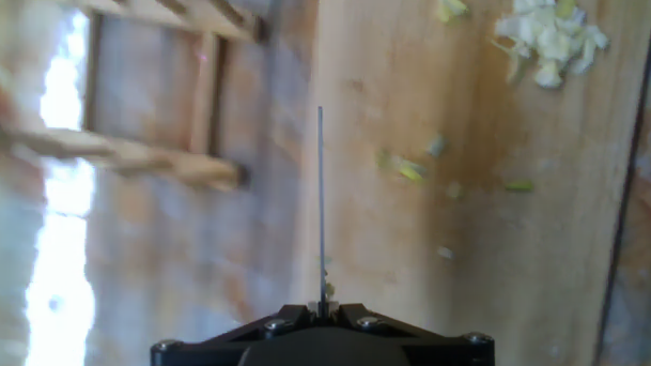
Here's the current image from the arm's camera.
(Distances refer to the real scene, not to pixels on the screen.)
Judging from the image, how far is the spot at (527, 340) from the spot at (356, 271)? They're about 146 millimetres apart.
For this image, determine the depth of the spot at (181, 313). Looks like 406 millimetres.
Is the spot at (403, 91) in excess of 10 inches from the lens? Yes.
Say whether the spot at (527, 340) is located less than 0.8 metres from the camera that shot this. Yes.
